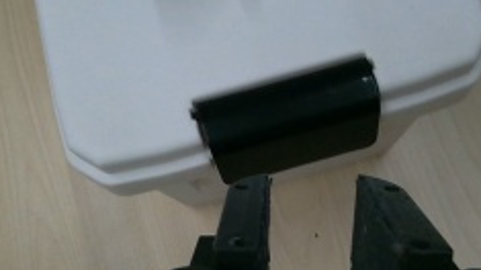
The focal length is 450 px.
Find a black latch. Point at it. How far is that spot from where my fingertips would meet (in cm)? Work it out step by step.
Where the fingertips would meet: pixel (302, 211), depth ≈ 11.2 cm
Black latch: pixel (285, 123), depth ≈ 16.7 cm
Ahead = object depth − fingertip depth = 16.7 − 11.2 = 5.5 cm
Right of the fingertips ≈ -0.2 cm
Down from the fingertips ≈ -2.9 cm
Distance = √(ahead² + right² + down²) = √(5.5² + (-0.2)² + (-2.9)²) = 6.2 cm
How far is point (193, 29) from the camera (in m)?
0.172
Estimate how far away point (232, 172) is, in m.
0.179
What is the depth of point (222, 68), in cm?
16.9
